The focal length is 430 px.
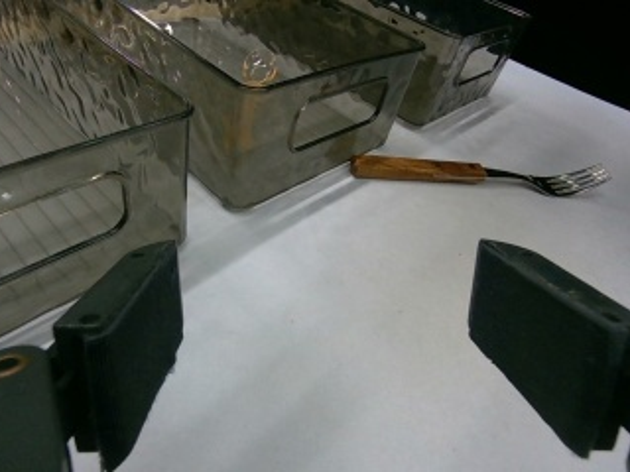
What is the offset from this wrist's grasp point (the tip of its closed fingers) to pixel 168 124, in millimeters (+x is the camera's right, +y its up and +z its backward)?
(-60, 50, -46)

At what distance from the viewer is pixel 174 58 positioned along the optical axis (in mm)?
214

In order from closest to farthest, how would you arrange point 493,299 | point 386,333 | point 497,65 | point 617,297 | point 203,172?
point 493,299 < point 386,333 < point 203,172 < point 617,297 < point 497,65

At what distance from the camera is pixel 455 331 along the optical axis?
0.711ft

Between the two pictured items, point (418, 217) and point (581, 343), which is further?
point (418, 217)

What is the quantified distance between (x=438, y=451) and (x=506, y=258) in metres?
0.115

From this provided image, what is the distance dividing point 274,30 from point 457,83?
6.35 inches

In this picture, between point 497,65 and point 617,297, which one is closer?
point 617,297

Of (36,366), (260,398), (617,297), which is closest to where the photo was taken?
(36,366)

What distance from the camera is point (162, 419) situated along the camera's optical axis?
15.5 centimetres

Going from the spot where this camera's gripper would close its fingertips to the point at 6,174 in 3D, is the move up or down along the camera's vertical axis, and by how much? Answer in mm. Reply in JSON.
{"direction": "up", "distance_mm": 26}

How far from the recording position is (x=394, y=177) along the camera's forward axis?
0.297 meters

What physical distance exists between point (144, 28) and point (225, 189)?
96mm

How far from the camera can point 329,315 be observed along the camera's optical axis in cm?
20.6

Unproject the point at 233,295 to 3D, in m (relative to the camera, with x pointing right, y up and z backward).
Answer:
(-0.039, -0.029, -0.202)

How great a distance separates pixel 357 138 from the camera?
287 mm

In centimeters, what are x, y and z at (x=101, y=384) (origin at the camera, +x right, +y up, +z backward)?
(-3.3, -2.3, -6.3)

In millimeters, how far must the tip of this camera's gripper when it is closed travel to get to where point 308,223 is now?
136

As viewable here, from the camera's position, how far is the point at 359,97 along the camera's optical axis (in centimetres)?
32.7

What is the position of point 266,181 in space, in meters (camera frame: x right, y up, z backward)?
(-0.027, 0.031, -0.241)

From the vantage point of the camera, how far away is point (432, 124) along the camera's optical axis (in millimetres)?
372

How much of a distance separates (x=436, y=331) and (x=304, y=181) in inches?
4.76

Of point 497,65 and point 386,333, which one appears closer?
point 386,333

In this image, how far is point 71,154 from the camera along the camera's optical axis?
5.30 inches

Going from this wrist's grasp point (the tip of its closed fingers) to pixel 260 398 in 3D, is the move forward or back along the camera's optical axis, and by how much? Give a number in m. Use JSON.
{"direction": "forward", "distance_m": 0.056}

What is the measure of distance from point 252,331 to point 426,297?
0.094m

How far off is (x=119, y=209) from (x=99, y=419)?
11.9 centimetres
